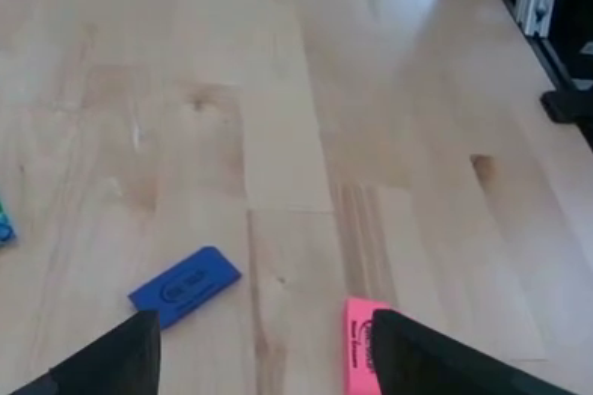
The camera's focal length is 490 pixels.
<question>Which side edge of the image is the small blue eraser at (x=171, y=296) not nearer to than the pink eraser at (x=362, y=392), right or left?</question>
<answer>right</answer>
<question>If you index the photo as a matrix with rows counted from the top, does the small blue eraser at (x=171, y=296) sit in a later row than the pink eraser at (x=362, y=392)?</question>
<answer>no</answer>
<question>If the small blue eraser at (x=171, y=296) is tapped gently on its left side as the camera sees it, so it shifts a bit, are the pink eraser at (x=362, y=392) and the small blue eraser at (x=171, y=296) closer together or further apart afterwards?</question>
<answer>closer together</answer>
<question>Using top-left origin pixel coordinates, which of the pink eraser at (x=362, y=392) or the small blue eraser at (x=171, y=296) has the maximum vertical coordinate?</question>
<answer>the pink eraser</answer>
